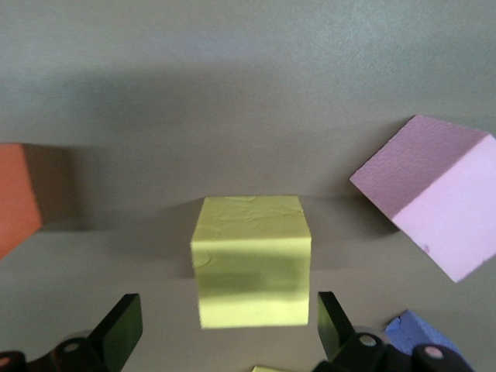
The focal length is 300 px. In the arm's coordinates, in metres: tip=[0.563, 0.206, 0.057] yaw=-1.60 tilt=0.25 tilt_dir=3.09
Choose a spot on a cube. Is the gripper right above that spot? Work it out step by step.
Cube: at (252, 240)
Where the gripper would land: (230, 296)
Error right in the image ≈ 0.013 m
Error up in the image ≈ 0.033 m
Image right, in the arm's axes = (cos(yaw), sin(yaw)) = (cos(-1.60), sin(-1.60)) = (-0.029, -1.000)
Image up, in the arm's axes = (-sin(yaw), cos(yaw)) = (1.000, -0.029)
Move = error right × image right + error up × image up = 0.013 × (-0.029, -1.000) + 0.033 × (1.000, -0.029) = (0.033, -0.014) m
Target = tip + move = (0.563, 0.206) + (0.033, -0.014) = (0.596, 0.192) m
Length of the move = √(0.033² + (-0.014)²) = 0.036 m
Lined up (within 0.02 m)? 0.036 ≥ 0.02, so no
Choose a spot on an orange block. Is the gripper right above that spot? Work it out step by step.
Orange block: at (19, 209)
Where the gripper would land: (230, 296)
Error right in the image ≈ -0.142 m
Error up in the image ≈ 0.031 m
Image right, in the arm's axes = (cos(yaw), sin(yaw)) = (cos(-1.60), sin(-1.60)) = (-0.029, -1.000)
Image up, in the arm's axes = (-sin(yaw), cos(yaw)) = (1.000, -0.029)
Move = error right × image right + error up × image up = -0.142 × (-0.029, -1.000) + 0.031 × (1.000, -0.029) = (0.035, 0.141) m
Target = tip + move = (0.563, 0.206) + (0.035, 0.141) = (0.598, 0.347) m
Length of the move = √(0.035² + 0.141²) = 0.145 m
Lined up (within 0.02 m)? 0.145 ≥ 0.02, so no
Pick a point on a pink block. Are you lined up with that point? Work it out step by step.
Pink block: at (429, 180)
Where the gripper would land: (230, 296)
Error right in the image ≈ 0.100 m
Error up in the image ≈ 0.065 m
Image right, in the arm's axes = (cos(yaw), sin(yaw)) = (cos(-1.60), sin(-1.60)) = (-0.029, -1.000)
Image up, in the arm's axes = (-sin(yaw), cos(yaw)) = (1.000, -0.029)
Move = error right × image right + error up × image up = 0.100 × (-0.029, -1.000) + 0.065 × (1.000, -0.029) = (0.062, -0.102) m
Target = tip + move = (0.563, 0.206) + (0.062, -0.102) = (0.625, 0.104) m
Length of the move = √(0.062² + (-0.102)²) = 0.119 m
Lined up (within 0.02 m)? 0.119 ≥ 0.02, so no
